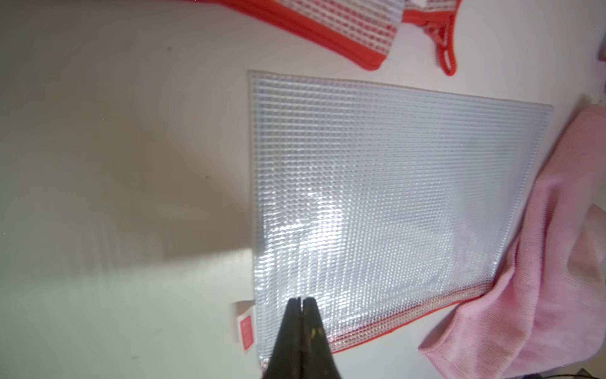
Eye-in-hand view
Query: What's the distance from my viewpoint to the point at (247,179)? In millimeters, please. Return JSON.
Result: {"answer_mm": 102}
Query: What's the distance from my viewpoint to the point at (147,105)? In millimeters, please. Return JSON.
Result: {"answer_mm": 79}
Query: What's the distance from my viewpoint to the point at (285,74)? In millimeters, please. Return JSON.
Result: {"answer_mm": 92}
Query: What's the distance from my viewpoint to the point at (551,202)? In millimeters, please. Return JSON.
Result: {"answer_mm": 192}
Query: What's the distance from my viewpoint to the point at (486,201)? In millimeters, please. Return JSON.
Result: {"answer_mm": 175}
